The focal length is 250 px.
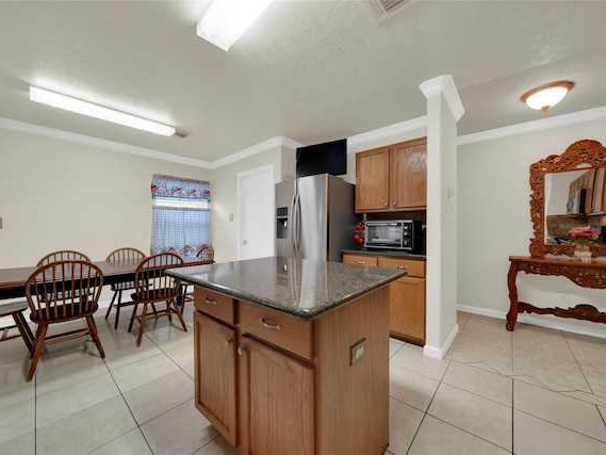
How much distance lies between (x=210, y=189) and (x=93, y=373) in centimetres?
352

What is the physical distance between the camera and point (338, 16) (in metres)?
1.56

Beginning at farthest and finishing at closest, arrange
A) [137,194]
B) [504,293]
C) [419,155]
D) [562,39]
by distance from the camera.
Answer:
[137,194]
[504,293]
[419,155]
[562,39]

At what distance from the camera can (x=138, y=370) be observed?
2.07 m

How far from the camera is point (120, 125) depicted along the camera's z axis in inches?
125

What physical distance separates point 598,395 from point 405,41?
9.04 feet

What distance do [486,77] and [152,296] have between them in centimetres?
371

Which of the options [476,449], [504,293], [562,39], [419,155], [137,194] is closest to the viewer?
[476,449]

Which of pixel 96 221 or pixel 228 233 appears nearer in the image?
pixel 96 221

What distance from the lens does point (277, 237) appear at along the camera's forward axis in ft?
11.8

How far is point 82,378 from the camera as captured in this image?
1.94 metres

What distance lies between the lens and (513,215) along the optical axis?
3172 millimetres

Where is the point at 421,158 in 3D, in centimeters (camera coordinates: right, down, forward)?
(124, -73, 267)

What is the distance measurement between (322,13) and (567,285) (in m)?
3.68

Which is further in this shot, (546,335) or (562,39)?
(546,335)

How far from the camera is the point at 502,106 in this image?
2638 mm

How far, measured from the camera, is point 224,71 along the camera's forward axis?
6.93 ft

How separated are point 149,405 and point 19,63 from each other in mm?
2738

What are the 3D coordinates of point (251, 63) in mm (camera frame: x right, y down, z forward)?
(-403, -1291, 1996)

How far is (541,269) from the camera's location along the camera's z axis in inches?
106

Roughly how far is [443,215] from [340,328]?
1.79 metres

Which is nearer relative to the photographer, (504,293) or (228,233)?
(504,293)

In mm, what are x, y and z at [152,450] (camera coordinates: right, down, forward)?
(-785, 1162, 1322)
